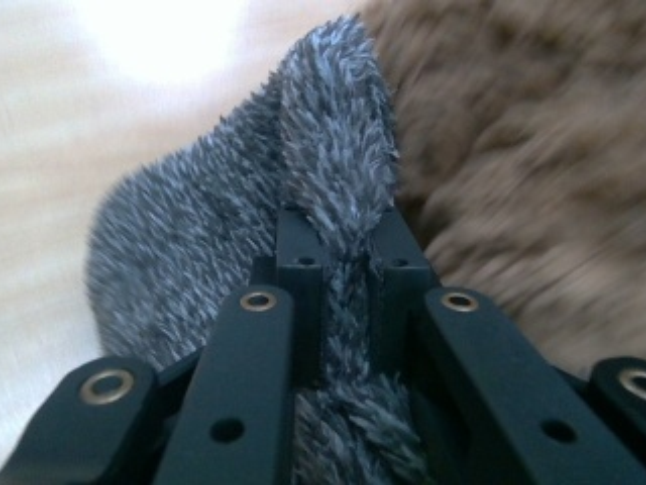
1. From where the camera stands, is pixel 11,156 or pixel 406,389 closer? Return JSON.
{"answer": "pixel 406,389"}
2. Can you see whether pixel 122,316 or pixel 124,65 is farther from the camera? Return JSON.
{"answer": "pixel 124,65"}
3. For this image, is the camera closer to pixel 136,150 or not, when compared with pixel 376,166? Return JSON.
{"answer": false}
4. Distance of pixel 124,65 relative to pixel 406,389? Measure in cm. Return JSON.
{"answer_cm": 21.0}
